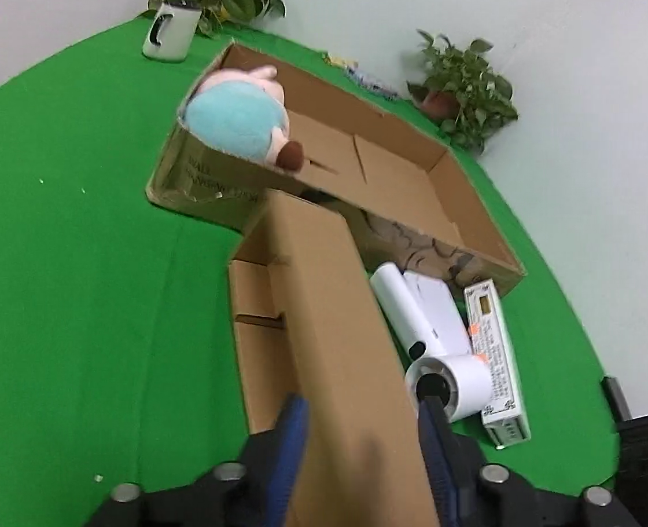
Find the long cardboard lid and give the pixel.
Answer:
[343, 350]

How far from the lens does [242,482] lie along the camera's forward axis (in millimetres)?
69

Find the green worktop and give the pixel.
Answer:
(42, 269)

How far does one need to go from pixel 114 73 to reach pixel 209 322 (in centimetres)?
43.5

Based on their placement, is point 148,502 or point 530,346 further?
point 530,346

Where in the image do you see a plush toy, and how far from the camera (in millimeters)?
[239,124], 251 millimeters

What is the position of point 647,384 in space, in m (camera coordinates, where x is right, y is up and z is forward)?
(0.655, -0.224, 0.464)

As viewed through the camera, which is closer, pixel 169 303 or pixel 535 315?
pixel 169 303

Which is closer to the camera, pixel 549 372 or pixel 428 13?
pixel 549 372

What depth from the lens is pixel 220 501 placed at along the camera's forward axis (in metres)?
0.06

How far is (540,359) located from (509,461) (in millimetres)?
217

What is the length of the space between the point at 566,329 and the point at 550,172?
0.50 m

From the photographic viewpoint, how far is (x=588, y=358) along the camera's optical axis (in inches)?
21.63

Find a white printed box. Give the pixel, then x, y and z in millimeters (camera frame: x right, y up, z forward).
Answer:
(496,355), at (165, -86, 303)

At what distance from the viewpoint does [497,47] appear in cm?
105.0

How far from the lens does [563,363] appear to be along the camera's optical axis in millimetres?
471

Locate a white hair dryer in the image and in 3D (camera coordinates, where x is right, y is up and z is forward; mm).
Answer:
[441,338], at (109, -69, 313)

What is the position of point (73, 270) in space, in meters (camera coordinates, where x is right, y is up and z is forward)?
(-0.174, 0.001, 0.201)

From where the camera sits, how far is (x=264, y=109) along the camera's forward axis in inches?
10.49

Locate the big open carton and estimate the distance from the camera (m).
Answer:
(435, 187), 0.603 m

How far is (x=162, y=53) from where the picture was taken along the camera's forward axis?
0.48 meters

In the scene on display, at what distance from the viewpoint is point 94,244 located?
0.734 feet

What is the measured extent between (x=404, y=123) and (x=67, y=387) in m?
0.60
